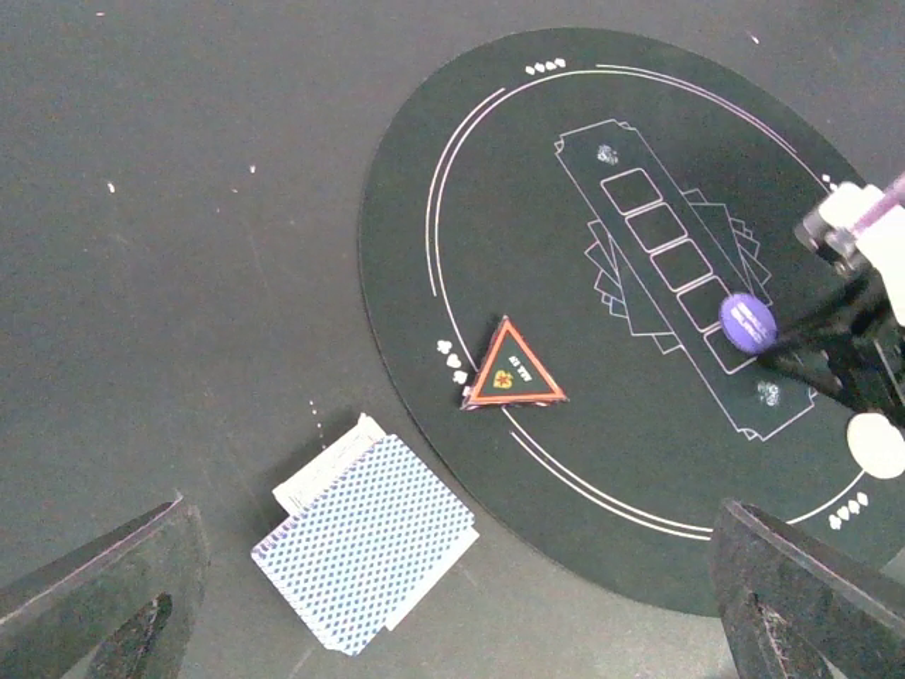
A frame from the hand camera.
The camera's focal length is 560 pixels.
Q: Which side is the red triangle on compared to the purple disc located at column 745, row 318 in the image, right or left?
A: Left
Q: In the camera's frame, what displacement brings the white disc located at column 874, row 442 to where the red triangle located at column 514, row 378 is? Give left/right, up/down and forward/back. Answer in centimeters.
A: 27.1 cm to the left, 5.1 cm up, 5.8 cm back
